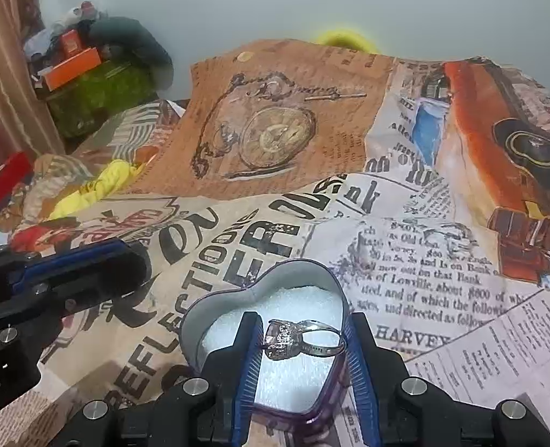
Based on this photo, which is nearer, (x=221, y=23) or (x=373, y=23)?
(x=373, y=23)

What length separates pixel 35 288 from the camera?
10.3 cm

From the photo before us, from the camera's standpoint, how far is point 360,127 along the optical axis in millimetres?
447

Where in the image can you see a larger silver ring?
(303, 339)

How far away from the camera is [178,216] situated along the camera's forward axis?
0.44 meters

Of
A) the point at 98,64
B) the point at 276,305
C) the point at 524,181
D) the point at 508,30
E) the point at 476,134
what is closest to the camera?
the point at 276,305

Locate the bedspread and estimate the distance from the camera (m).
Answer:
[498, 316], 0.176 m

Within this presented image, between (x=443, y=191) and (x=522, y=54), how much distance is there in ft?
3.70

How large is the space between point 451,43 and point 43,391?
1.45 m

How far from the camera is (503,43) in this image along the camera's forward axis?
912 mm

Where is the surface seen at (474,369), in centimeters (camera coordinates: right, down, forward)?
(11.6, 8.4, 15.6)

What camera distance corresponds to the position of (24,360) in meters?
0.07

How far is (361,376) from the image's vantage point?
3.39 inches

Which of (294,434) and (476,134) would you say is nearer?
(294,434)

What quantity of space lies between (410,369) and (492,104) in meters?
0.53

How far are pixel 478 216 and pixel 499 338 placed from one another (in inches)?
9.71

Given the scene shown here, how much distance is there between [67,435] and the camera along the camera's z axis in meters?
0.05

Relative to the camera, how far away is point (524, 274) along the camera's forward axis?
0.631 feet

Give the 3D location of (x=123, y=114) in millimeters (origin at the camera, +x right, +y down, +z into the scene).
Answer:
(-547, -394, 1074)
